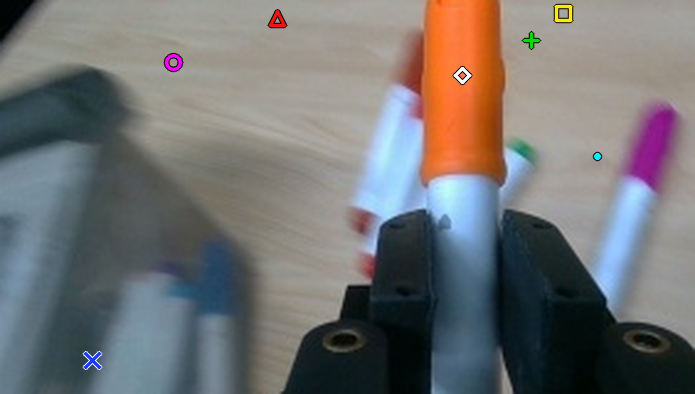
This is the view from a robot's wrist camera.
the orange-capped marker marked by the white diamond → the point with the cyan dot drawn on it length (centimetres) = 18.2
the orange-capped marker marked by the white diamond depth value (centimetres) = 10.4
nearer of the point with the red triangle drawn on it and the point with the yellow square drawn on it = point with the yellow square drawn on it
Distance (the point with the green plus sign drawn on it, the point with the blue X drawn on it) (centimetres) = 31.5
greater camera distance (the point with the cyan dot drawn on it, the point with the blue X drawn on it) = point with the blue X drawn on it
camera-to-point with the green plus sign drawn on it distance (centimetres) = 31.1
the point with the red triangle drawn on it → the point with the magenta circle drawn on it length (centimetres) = 9.2
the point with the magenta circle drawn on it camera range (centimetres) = 44.8
